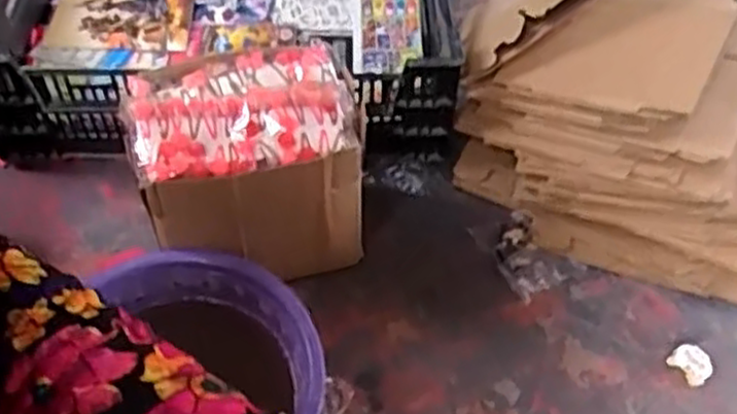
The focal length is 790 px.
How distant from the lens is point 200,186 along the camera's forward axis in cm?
78.1

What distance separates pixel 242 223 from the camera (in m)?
0.848

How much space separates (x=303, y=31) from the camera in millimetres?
1137

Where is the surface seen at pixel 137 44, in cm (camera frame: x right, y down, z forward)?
(-32.9, -23.1, 112.0)

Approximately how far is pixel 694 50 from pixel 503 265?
35.0cm

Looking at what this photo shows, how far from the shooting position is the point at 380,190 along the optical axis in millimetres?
1048

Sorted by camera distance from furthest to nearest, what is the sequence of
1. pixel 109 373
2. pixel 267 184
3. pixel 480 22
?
pixel 480 22 → pixel 267 184 → pixel 109 373

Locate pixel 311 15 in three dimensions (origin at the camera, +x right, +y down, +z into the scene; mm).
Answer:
(-85, -283, 1167)

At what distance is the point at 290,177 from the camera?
0.800 meters

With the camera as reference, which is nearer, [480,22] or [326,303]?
[326,303]

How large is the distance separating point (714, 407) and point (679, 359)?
2.45 inches

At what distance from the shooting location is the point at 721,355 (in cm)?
92.4

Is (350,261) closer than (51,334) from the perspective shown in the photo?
No

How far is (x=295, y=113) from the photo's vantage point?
807mm

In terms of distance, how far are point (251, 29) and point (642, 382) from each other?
70.5 centimetres

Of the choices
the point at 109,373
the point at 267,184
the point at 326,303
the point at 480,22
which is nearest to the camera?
the point at 109,373

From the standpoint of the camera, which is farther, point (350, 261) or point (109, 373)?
point (350, 261)

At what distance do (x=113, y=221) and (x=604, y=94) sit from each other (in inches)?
26.23

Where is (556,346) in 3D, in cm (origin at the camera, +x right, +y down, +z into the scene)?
(22.1, 16.4, 92.6)

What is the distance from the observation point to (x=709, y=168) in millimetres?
894

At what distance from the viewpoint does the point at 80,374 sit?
0.286 m

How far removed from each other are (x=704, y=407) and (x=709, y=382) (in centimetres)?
3.0

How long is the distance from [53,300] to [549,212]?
752 millimetres
